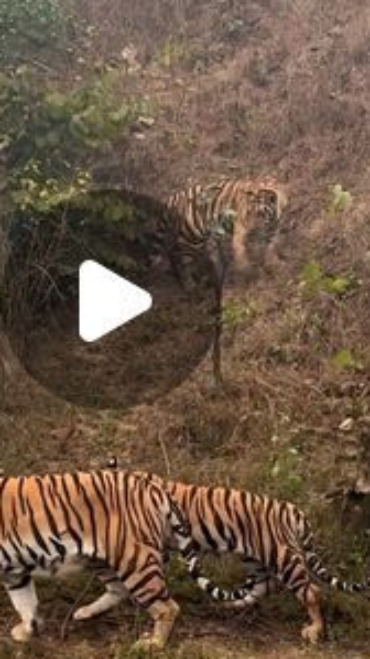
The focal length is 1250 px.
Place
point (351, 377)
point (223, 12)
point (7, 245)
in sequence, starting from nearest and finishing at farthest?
point (351, 377)
point (7, 245)
point (223, 12)

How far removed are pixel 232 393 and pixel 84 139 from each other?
10.6ft

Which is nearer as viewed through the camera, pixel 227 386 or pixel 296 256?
pixel 227 386

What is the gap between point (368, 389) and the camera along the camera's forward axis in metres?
8.00

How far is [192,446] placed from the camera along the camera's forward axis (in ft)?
29.9

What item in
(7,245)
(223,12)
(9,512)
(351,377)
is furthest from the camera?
(223,12)

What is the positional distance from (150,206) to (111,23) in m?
4.83

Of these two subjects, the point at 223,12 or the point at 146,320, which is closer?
the point at 146,320

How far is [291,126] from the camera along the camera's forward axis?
1326 centimetres

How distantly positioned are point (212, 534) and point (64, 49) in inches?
303

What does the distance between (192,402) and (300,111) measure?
490cm

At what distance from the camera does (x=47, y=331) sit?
34.9 feet

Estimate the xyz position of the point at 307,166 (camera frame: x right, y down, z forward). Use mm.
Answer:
(1230, -1646, 12686)

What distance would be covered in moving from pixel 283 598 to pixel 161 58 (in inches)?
352

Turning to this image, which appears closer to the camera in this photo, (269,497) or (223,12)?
(269,497)

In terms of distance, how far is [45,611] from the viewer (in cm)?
749

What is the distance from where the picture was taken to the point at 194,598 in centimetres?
762

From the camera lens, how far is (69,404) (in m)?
9.83

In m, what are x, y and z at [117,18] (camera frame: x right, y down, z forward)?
(-0.86, -3.99, 15.96)

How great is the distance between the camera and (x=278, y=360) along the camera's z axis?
32.9 feet

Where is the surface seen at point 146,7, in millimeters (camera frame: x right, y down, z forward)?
(-502, -4191, 16217)

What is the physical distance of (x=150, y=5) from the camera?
16235mm

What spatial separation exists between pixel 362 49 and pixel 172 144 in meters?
2.52
